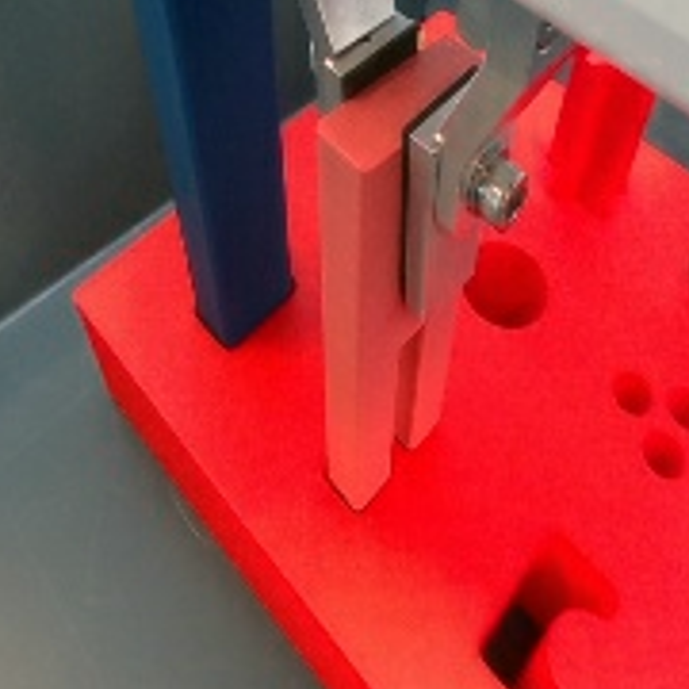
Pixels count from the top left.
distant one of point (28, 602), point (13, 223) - point (13, 223)
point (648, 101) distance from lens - 22.6 cm
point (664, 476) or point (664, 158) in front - point (664, 476)
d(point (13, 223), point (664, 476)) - 28.6 cm
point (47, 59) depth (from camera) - 27.0 cm
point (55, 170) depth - 28.5 cm
